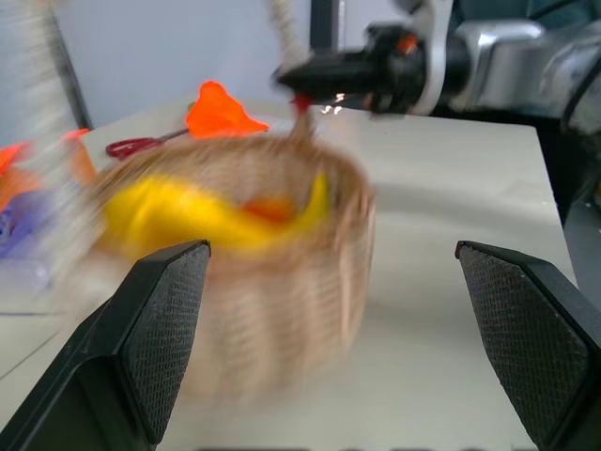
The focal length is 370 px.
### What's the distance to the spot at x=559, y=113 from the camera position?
10.6 in or so.

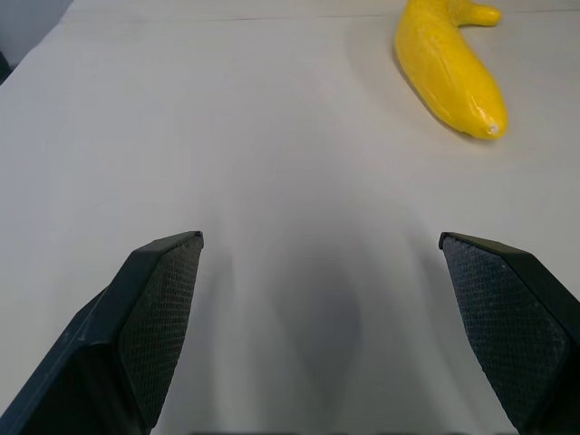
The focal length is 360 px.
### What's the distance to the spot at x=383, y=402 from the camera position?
4.0 in or so.

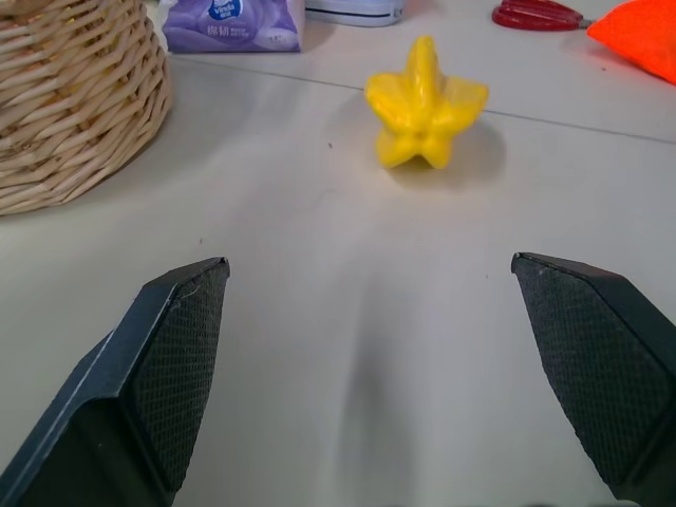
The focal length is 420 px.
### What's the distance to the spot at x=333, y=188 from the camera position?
9.4 in or so.

